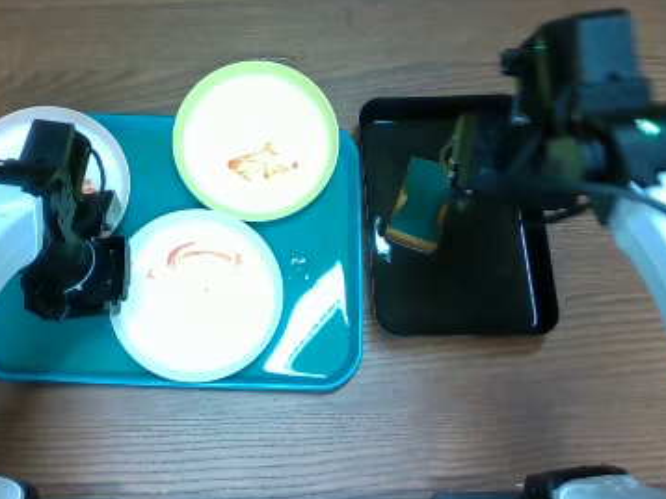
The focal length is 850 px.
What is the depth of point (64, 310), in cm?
79.7
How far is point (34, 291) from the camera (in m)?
0.81
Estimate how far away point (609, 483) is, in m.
0.66
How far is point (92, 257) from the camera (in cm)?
77.9
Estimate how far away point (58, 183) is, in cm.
66.7
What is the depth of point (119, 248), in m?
0.81
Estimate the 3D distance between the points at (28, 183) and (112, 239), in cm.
19.1
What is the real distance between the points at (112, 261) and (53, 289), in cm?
6.3
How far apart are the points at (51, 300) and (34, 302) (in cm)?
1.7
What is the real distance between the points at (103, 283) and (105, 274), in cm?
0.9
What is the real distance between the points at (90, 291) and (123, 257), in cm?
4.4
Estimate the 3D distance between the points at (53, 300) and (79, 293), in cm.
3.3
